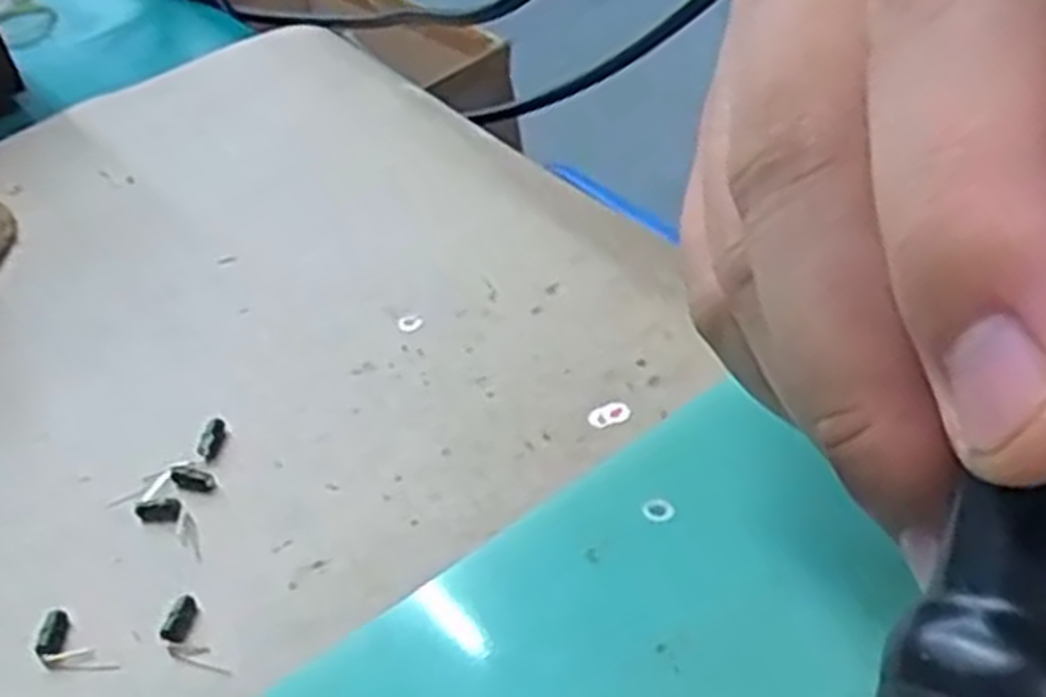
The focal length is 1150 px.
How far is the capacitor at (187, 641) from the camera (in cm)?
21.6
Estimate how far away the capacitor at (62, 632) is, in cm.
21.7
